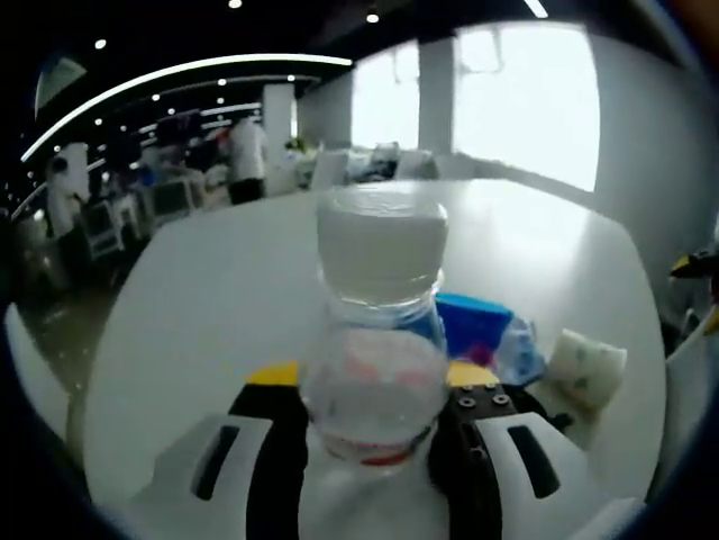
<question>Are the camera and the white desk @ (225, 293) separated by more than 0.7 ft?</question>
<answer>Yes</answer>
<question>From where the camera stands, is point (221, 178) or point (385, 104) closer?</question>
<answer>point (221, 178)</answer>
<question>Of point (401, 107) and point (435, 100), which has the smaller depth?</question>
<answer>point (435, 100)</answer>
